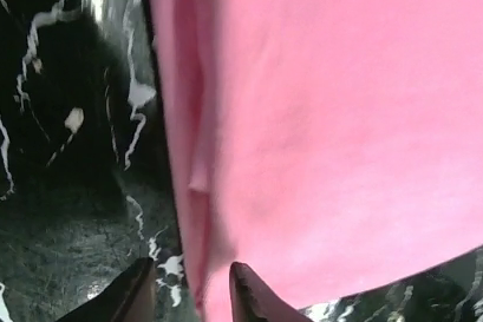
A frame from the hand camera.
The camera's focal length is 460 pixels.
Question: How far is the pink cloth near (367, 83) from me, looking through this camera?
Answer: 6.1 inches

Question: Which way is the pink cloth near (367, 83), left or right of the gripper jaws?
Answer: Right

